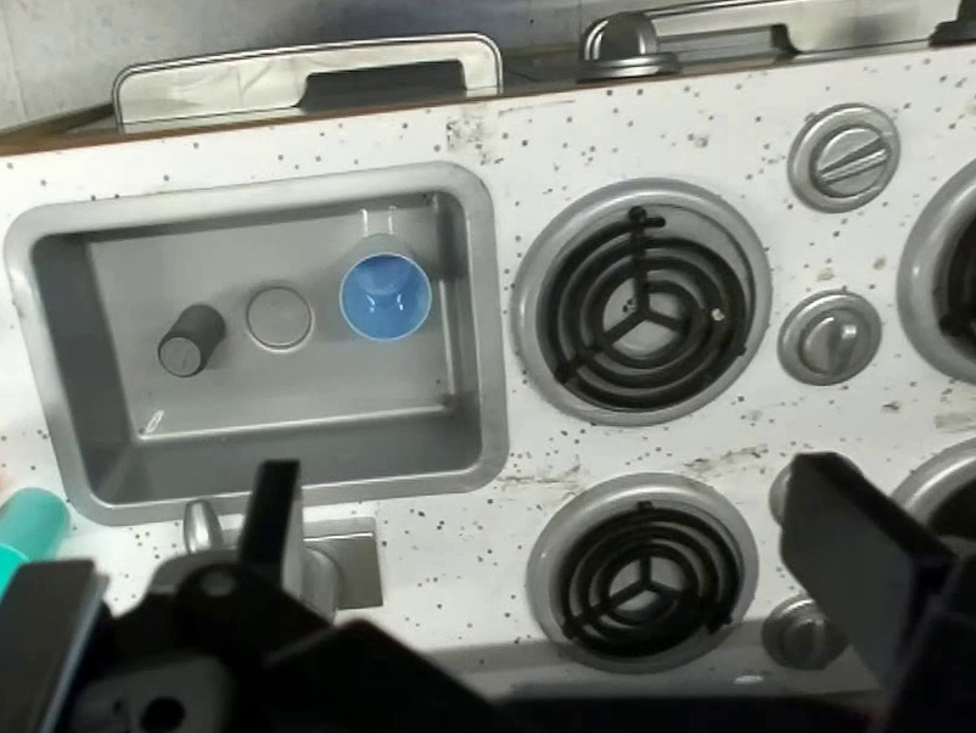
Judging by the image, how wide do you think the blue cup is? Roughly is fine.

2 inches

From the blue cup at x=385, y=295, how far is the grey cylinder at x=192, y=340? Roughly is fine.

4 inches

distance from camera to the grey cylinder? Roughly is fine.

19 inches

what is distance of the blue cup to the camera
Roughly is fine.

18 inches

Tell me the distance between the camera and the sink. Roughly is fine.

22 inches

